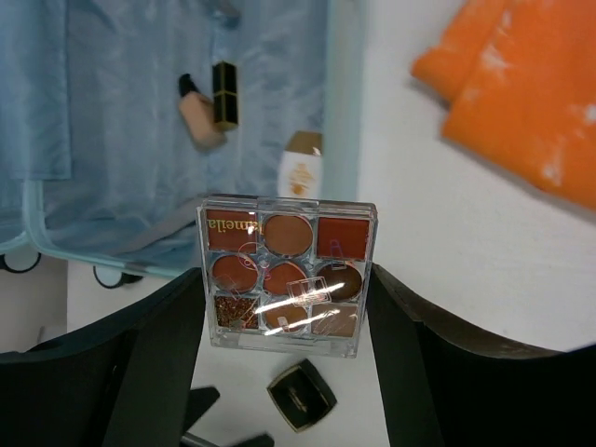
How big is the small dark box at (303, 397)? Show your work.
Actual size ~ 6.6 cm
Edges: (284, 371), (319, 420)
Size in the image = sqrt((319 - 284)**2 + (420 - 371)**2) = 60 px
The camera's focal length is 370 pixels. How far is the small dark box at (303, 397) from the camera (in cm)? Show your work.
Distance = focal length * actual size / size in the image = 370 * 6.6 / 60 = 40.7 cm
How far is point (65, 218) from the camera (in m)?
0.496
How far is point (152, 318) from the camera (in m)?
0.092
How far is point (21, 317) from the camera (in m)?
0.640
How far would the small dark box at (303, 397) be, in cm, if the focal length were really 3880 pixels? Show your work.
Distance = focal length * actual size / size in the image = 3880 * 6.6 / 60 = 426.8 cm
